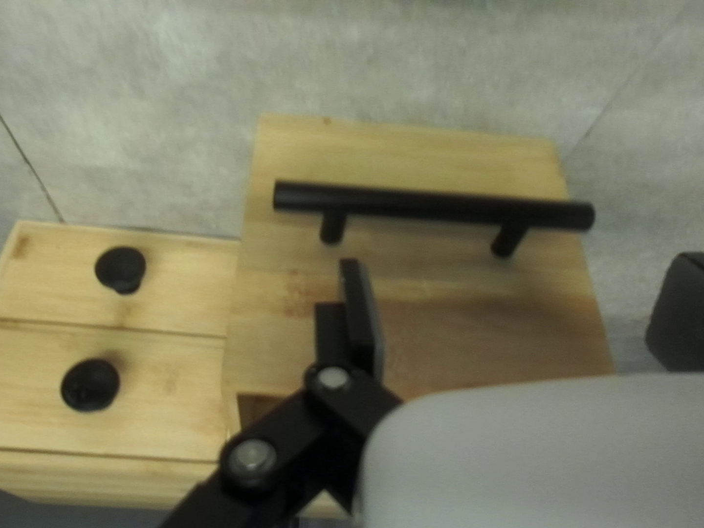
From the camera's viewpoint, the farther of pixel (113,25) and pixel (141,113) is pixel (141,113).
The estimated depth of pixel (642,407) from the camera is 80mm.
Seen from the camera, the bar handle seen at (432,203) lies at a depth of 214mm.
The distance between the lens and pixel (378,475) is 72mm.
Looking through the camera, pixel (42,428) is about 288mm away.
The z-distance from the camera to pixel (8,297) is 323mm.
